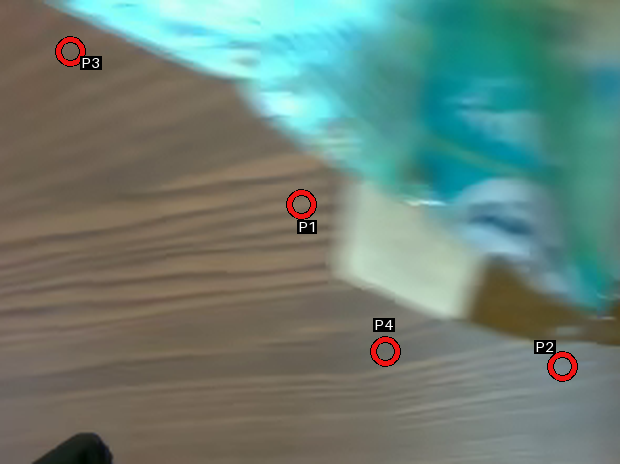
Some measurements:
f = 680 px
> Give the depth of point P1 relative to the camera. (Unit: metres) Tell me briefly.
It's 0.235 m away.
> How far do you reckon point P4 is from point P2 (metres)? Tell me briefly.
I get 0.064 m.
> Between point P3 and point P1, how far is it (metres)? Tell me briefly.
approx 0.091 m
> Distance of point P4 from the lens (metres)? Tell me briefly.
Close to 0.255 m.
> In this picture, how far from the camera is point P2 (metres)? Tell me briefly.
I'd estimate 0.235 m.
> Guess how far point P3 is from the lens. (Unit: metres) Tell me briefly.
0.234 m.
